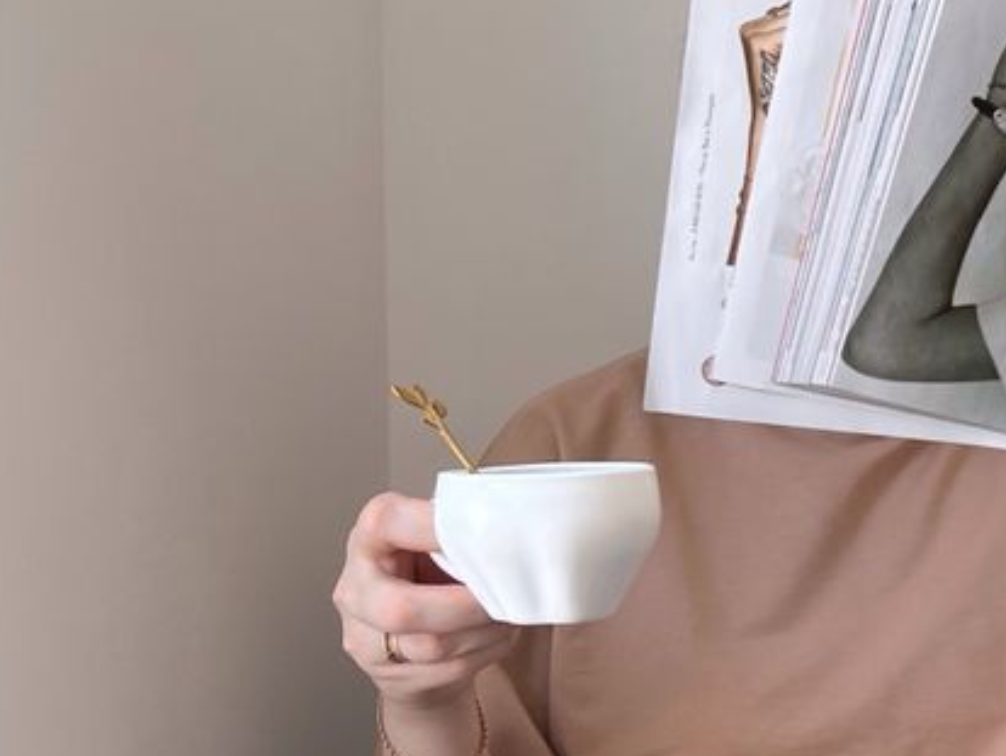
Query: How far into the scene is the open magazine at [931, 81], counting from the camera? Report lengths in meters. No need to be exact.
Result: It's 1.3 m away.
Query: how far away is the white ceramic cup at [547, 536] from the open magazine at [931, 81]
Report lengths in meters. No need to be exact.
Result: Best guess: 0.3 m.
